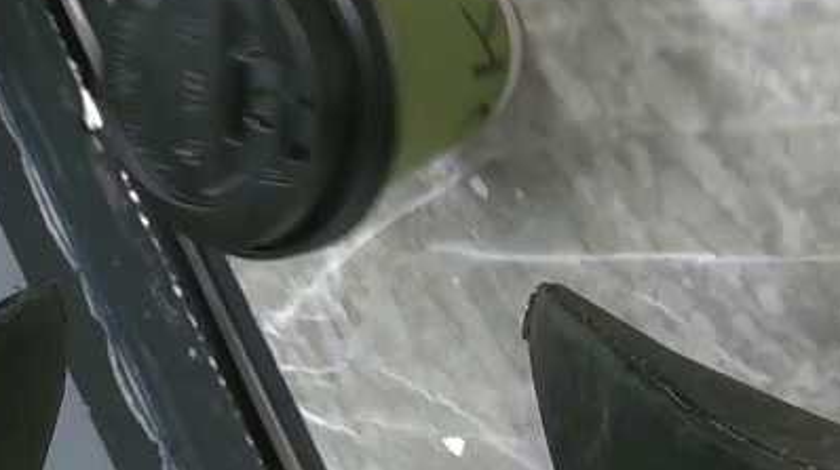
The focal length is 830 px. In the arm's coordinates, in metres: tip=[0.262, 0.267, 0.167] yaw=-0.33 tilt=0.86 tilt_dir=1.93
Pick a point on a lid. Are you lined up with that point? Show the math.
Lid: pixel (222, 62)
Spot straight below the gripper: (596, 162)
Error right in the image ≈ -0.050 m
Error up in the image ≈ 0.038 m
Image right, in the arm's axes = (cos(yaw), sin(yaw)) = (cos(-0.33), sin(-0.33)) = (0.946, -0.324)
Image up, in the arm's axes = (-sin(yaw), cos(yaw)) = (0.324, 0.946)
Move = error right × image right + error up × image up = -0.050 × (0.946, -0.324) + 0.038 × (0.324, 0.946) = (-0.035, 0.052) m
New position = tip + move = (0.262, 0.267) + (-0.035, 0.052) = (0.227, 0.319) m
Distance to move = √((-0.035)² + 0.052²) = 0.063 m
Lined up (within 0.02 m)? 0.063 ≥ 0.02, so no
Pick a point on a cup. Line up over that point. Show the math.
Cup: pixel (294, 62)
Spot straight below the gripper: (596, 162)
Error right in the image ≈ -0.025 m
Error up in the image ≈ 0.039 m
Image right, in the arm's axes = (cos(yaw), sin(yaw)) = (cos(-0.33), sin(-0.33)) = (0.946, -0.324)
Image up, in the arm's axes = (-sin(yaw), cos(yaw)) = (0.324, 0.946)
Move = error right × image right + error up × image up = -0.025 × (0.946, -0.324) + 0.039 × (0.324, 0.946) = (-0.011, 0.045) m
New position = tip + move = (0.262, 0.267) + (-0.011, 0.045) = (0.251, 0.312) m
Distance to move = √((-0.011)² + 0.045²) = 0.046 m
Already lined up (within 0.02 m)? 0.046 ≥ 0.02, so no
